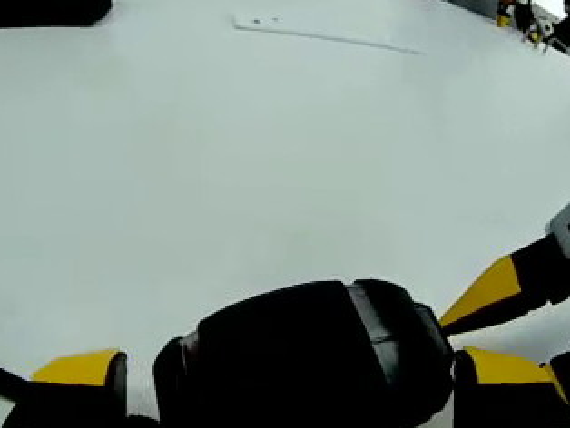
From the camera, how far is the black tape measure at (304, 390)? 2.9 inches from the camera.
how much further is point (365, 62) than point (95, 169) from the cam It's 8.8 inches deeper.
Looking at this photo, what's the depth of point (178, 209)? Roughly 8.2 inches from the viewpoint.
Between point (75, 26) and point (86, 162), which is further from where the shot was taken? Point (75, 26) lies farther out.
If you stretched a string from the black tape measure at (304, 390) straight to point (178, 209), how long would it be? About 6.0 inches.
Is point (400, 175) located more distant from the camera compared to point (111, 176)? Yes.
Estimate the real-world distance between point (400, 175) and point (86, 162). I'd say 8.7 inches.
